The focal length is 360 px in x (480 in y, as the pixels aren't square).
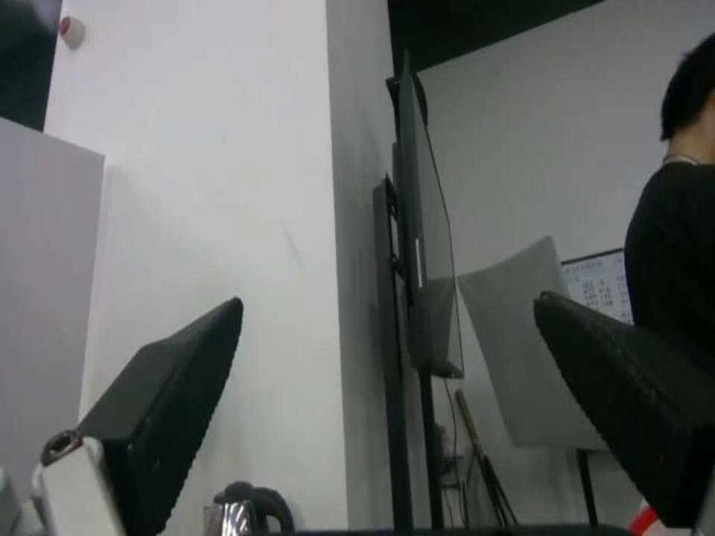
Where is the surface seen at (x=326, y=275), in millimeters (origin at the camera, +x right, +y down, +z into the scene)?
(-74, 11, 844)

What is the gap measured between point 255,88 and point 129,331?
66.5cm

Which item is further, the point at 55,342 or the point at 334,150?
the point at 55,342

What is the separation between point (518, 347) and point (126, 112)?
1.664 meters

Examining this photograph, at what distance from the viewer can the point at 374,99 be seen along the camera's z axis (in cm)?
130.9

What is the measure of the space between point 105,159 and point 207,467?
0.867 meters

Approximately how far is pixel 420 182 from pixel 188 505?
85.8 centimetres

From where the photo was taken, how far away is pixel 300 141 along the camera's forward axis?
0.900 metres

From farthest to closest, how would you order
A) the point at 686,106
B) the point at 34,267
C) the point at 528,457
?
the point at 528,457 → the point at 34,267 → the point at 686,106

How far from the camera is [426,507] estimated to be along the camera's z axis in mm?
1332

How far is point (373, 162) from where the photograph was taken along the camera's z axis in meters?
1.213

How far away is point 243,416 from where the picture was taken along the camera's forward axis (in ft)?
2.974

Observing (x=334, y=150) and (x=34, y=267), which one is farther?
(x=34, y=267)

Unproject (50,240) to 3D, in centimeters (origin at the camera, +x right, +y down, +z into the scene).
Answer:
(-93.5, -6.7, 109.2)

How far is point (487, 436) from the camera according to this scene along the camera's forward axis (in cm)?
245.2

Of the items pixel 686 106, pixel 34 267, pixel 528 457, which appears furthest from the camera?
pixel 528 457

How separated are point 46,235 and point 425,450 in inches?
52.17

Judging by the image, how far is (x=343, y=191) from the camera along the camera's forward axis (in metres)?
0.920

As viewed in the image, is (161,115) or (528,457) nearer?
(161,115)

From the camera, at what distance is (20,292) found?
3.360 feet

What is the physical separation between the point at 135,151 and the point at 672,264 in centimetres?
151.4

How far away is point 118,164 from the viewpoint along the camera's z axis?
1194 millimetres

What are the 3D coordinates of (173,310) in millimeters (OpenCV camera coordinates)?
(-527, 87, 1029)
